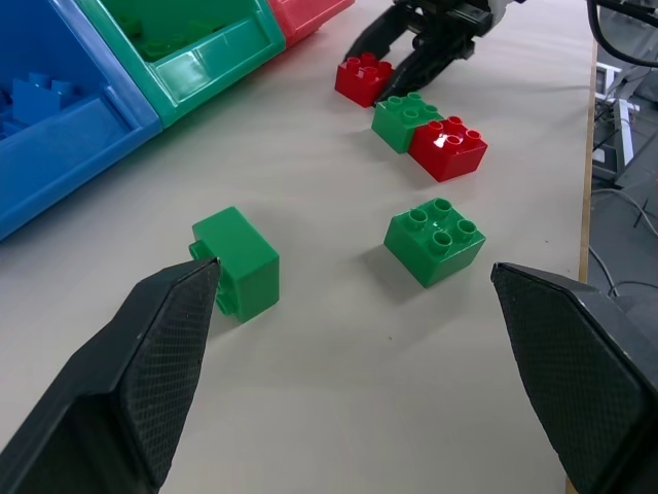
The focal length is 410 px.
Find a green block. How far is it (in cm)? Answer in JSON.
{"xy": [430, 237], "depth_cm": 17.9}
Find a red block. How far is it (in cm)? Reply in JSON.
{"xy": [448, 149], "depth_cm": 22.9}
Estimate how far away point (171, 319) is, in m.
0.071
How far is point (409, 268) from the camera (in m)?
0.189
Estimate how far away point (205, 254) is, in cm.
15.5
